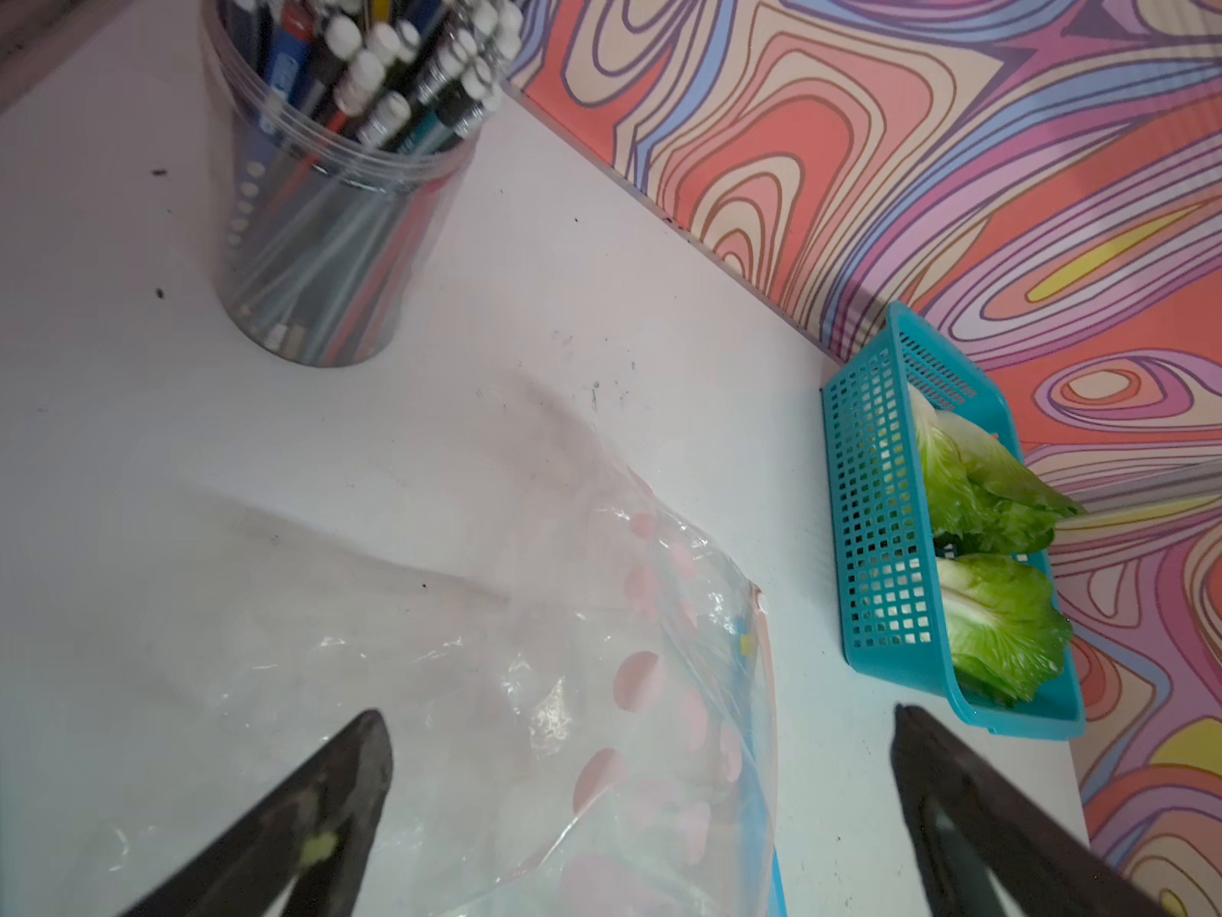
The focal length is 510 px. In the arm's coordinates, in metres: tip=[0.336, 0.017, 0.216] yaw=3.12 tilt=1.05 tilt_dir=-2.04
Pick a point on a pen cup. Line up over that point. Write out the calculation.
Pen cup: at (328, 215)
Going straight down, the gripper lands at: (381, 716)
Error right in the picture: about -0.072 m
Error up in the picture: about 0.154 m
Picture right, in the arm's axes = (cos(yaw), sin(yaw)) = (cos(3.12), sin(3.12)) = (-1.000, 0.022)
Picture up, in the arm's axes = (-sin(yaw), cos(yaw)) = (-0.022, -1.000)
Move = error right * picture right + error up * picture up = -0.072 * (-1.000, 0.022) + 0.154 * (-0.022, -1.000) = (0.069, -0.156) m
New position = tip + move = (0.336, 0.017) + (0.069, -0.156) = (0.405, -0.139) m
Length of the move = sqrt(0.069^2 + (-0.156)^2) = 0.171 m
Lined up before moving (within 0.02 m)? 0.171 >= 0.02, so no
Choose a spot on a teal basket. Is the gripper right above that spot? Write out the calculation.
Teal basket: at (893, 622)
Going straight down, the gripper lands at: (381, 716)
Error right in the picture: about 0.366 m
Error up in the picture: about 0.061 m
Picture right, in the arm's axes = (cos(yaw), sin(yaw)) = (cos(3.12), sin(3.12)) = (-1.000, 0.022)
Picture up, in the arm's axes = (-sin(yaw), cos(yaw)) = (-0.022, -1.000)
Move = error right * picture right + error up * picture up = 0.366 * (-1.000, 0.022) + 0.061 * (-0.022, -1.000) = (-0.367, -0.053) m
New position = tip + move = (0.336, 0.017) + (-0.367, -0.053) = (-0.031, -0.036) m
Length of the move = sqrt((-0.367)^2 + (-0.053)^2) = 0.371 m
Lined up (within 0.02 m)? 0.371 >= 0.02, so no
